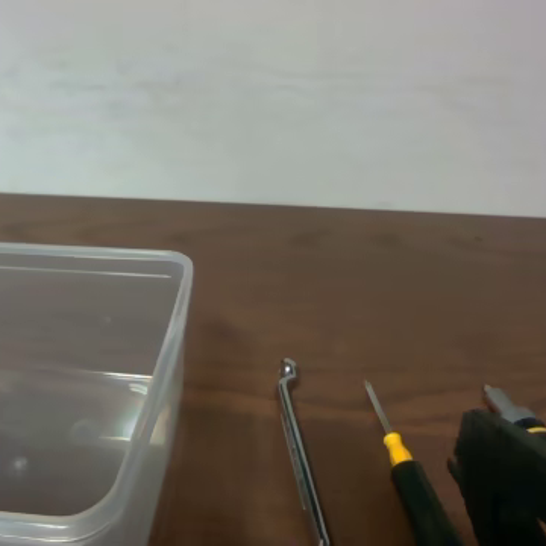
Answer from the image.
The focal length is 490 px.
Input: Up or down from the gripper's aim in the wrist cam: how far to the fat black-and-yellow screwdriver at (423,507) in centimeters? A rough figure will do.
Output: 14 centimeters down.
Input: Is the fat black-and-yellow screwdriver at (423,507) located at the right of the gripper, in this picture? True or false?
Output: True.
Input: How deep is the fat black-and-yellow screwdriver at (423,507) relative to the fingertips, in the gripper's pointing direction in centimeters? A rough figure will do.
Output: 11 centimeters.
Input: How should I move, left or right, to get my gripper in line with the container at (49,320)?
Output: Left.
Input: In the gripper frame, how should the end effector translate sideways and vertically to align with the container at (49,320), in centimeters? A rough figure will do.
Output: 12 centimeters left, 10 centimeters down.
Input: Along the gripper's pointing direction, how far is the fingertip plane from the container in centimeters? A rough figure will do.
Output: 23 centimeters.
